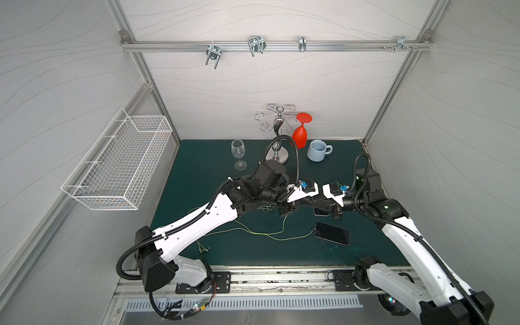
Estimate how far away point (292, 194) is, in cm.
53.5
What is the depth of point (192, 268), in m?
0.568
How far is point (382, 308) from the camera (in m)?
0.705
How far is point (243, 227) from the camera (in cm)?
88.1
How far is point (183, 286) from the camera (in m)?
0.741
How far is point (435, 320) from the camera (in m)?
0.417
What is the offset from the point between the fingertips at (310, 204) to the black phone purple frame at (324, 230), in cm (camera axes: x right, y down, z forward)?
11.3, 16.9, 23.0
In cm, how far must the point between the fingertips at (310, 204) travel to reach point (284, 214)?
11.0
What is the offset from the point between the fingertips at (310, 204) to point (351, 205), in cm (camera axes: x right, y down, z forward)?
11.6, -0.5, -3.9
